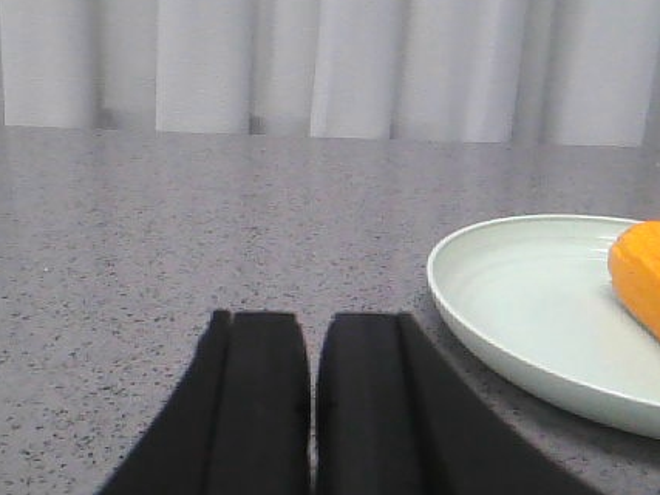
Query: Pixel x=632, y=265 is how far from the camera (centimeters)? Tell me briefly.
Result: In camera coordinates, pixel x=632, y=265 has a depth of 36.8 centimeters.
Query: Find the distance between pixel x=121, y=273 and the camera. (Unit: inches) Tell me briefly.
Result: In camera coordinates, pixel x=121, y=273 has a depth of 16.1 inches.
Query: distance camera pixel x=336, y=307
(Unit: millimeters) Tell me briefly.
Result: The depth of pixel x=336, y=307 is 383 millimeters.
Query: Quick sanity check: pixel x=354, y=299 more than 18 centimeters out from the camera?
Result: yep
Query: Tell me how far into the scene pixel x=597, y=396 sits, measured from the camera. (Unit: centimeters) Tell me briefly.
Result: The camera sees pixel x=597, y=396 at a depth of 27.3 centimeters.
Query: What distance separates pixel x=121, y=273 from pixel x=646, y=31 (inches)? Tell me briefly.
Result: The 3D distance between pixel x=121, y=273 and pixel x=646, y=31 comes to 20.9 inches.
